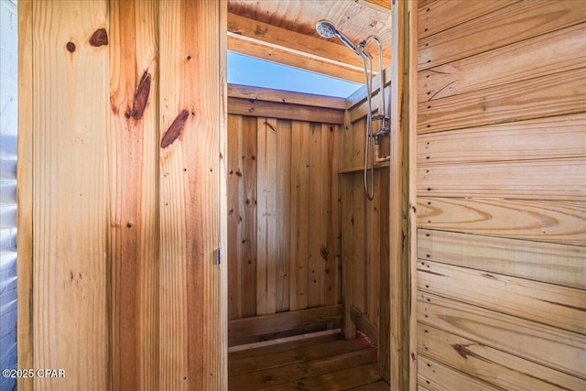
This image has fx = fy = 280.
Length of the straight line joining the knotty pine board at [285, 215] and the unfinished wood trim at [346, 231]?
a: 0.75 m
b: 0.46 m
Answer:
b
Report the depth value at the knotty pine board at [285, 215].
a: 0.97 m
b: 1.93 m
Answer:
b
Width across the unfinished wood trim at [346, 231], please.
a: 0.08 m
b: 0.15 m
c: 0.04 m
Answer:
a
Longest side of the unfinished wood trim at [346, 231] — how long?
a: 1.63 m
b: 2.69 m
c: 7.35 m
d: 4.45 m
Answer:
a
The length of the knotty pine board at [285, 215] is what?
a: 1.33 m
b: 2.16 m
c: 3.52 m
d: 0.82 m
Answer:
a
